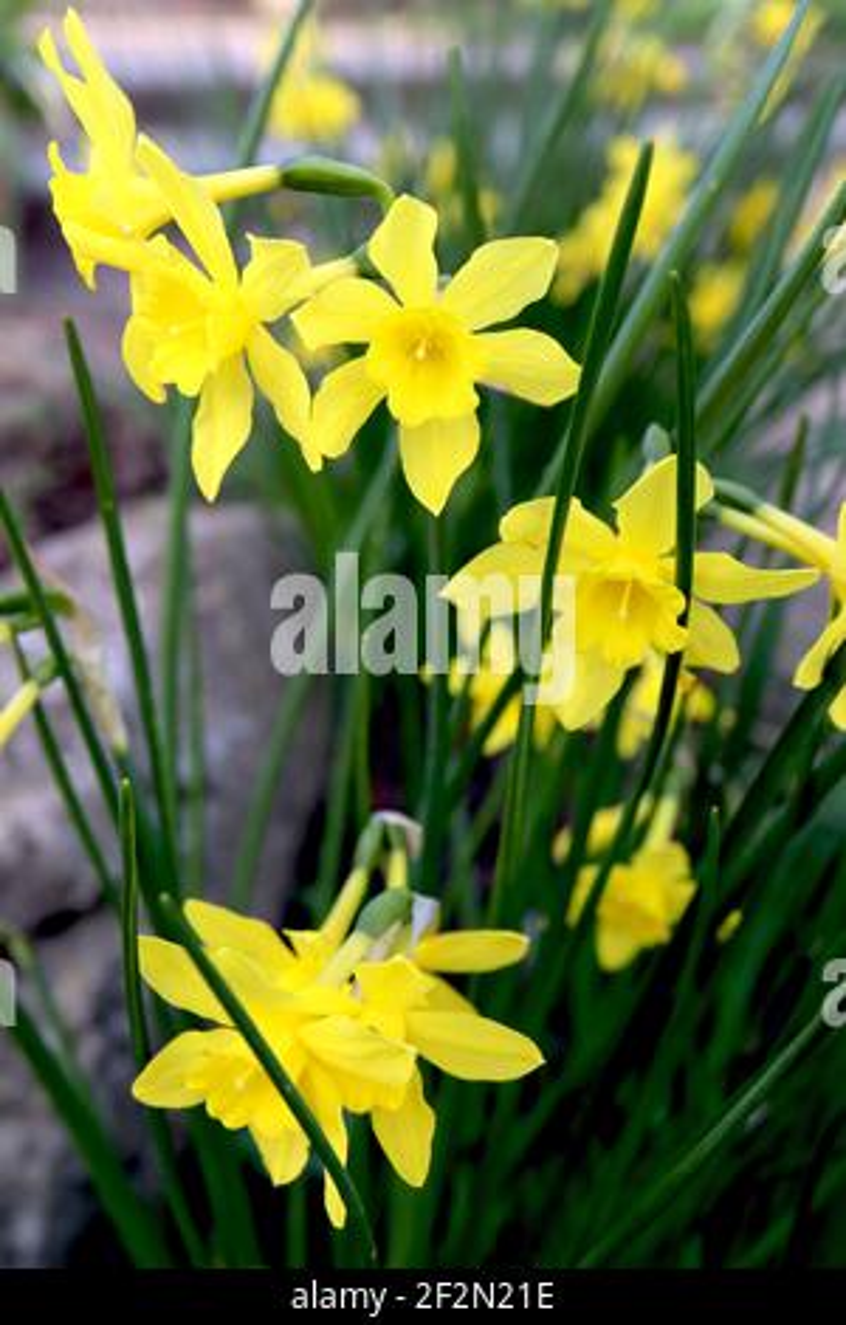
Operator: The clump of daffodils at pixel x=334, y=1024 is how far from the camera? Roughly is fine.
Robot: 12 in.
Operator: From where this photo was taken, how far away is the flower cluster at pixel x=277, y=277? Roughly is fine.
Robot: 13 in.
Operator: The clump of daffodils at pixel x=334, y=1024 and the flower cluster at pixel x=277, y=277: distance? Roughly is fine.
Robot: 4 in.
